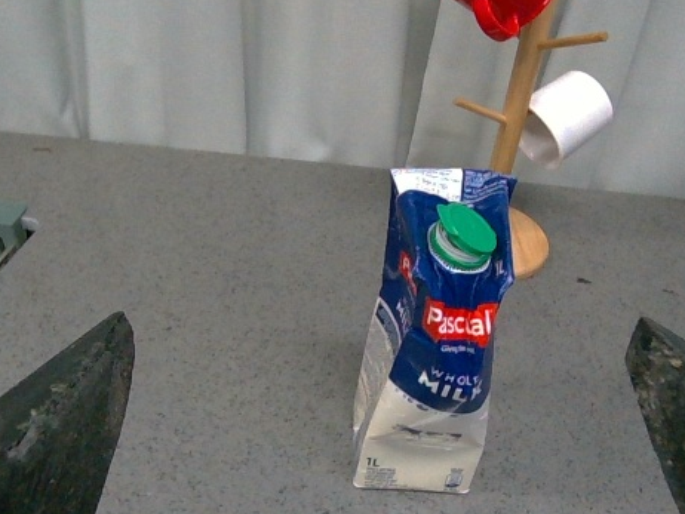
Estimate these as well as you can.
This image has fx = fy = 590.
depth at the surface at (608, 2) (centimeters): 58.5
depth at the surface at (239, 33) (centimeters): 64.4
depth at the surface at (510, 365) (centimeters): 48.8
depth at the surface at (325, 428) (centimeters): 42.1
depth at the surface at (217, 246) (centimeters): 57.6
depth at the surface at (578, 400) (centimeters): 46.3
